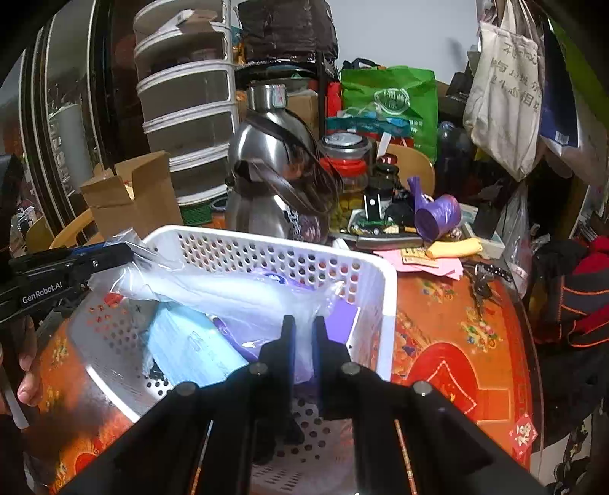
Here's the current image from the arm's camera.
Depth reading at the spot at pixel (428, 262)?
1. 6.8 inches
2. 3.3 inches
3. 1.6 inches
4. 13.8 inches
4
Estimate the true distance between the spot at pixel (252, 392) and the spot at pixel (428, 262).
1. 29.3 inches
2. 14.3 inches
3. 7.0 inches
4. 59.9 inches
2
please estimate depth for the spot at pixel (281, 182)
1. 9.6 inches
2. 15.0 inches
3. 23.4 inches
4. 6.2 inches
1
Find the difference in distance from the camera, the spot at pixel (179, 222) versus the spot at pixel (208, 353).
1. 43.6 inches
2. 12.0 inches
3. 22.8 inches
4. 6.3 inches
2
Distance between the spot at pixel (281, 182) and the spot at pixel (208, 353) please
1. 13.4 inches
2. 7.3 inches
2
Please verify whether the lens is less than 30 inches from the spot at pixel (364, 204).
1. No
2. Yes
2
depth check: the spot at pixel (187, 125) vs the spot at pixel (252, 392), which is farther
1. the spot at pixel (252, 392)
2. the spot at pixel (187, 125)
2
